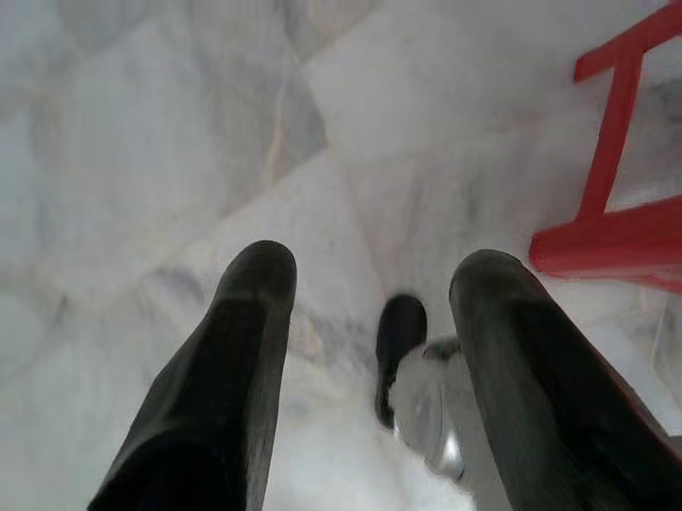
### From the camera, how far is point (374, 191)?
25.9 inches

### Please verify whether the lens is less than 50 inches from point (311, 33). True or false?
true

### Tell me the distance from the camera to point (44, 155).
27.1 inches

### Depth of point (369, 260) from the viewer?
25.8 inches

### Estimate, in the real 3D scene, the distance from point (374, 191) to point (632, 310).
16.8 inches

### What's the z-distance of point (438, 168) from the camera?
25.8 inches

